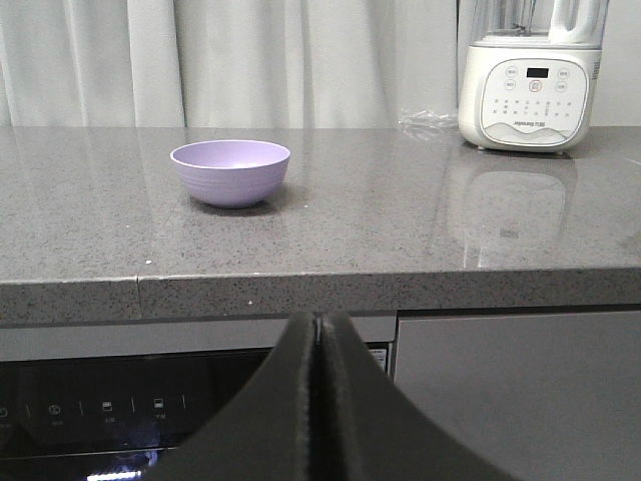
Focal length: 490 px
Input: how much further back is the point at (578,115) compared to the point at (429,296)
Answer in a sentence.
Output: Taking the point at (429,296) as the reference, the point at (578,115) is farther away by 32.2 centimetres.
Input: How far away does the point at (150,272) sit from the point where this was shot? Answer in a sentence.
Output: The point at (150,272) appears at a camera distance of 42.4 centimetres.
Input: In the actual world, the point at (70,393) is how far from the point at (578,115)? Answer in a sentence.
Output: Between the point at (70,393) and the point at (578,115), the distance is 76.6 centimetres.
Input: From the viewpoint of this shot, is the point at (157,364) under 110 centimetres away? (Y/N)
Output: Y
Input: So how far away from us is the point at (70,393) in this picture? Answer in a sentence.
Output: The point at (70,393) appears at a camera distance of 46.9 centimetres.
Input: How far away does the point at (184,358) sit from the point where this was shot? Answer in a sentence.
Output: The camera is separated from the point at (184,358) by 46.7 centimetres.
Input: Quick one: depth of the point at (400,280)? Answer in a sentence.
Output: The point at (400,280) has a depth from the camera of 43.7 centimetres.
